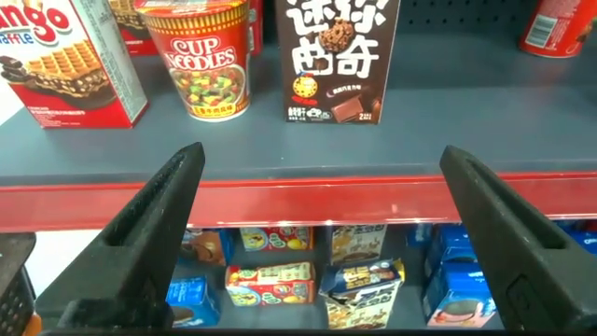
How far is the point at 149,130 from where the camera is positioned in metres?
0.280

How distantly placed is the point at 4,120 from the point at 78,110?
0.370 ft

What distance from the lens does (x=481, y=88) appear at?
0.324 m

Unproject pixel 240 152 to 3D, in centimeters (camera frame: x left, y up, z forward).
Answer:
(4.8, 1.5, 25.3)

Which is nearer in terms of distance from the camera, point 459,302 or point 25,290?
point 25,290

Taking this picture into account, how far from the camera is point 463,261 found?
0.491m

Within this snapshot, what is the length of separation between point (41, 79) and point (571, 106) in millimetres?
485

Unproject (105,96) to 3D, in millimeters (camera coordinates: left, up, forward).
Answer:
(167, 64, 261)

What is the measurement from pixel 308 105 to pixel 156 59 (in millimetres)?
248

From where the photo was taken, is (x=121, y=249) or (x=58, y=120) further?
(x=58, y=120)

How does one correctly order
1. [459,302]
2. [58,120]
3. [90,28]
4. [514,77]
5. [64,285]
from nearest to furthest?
[64,285], [90,28], [58,120], [514,77], [459,302]

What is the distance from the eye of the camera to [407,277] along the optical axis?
23.23 inches

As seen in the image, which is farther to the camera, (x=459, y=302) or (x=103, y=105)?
(x=459, y=302)

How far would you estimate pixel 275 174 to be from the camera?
239mm

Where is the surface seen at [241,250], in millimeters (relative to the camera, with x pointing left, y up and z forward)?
(120, -169, 642)

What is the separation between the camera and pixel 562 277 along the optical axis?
0.068 meters

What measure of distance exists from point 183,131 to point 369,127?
170mm

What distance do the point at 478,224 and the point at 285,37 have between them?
7.49 inches

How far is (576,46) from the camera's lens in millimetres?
360

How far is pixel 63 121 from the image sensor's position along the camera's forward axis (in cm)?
28.0

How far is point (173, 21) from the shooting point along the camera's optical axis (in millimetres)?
217

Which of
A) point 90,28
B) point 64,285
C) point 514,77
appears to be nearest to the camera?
point 64,285

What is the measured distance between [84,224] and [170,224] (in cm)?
20.1
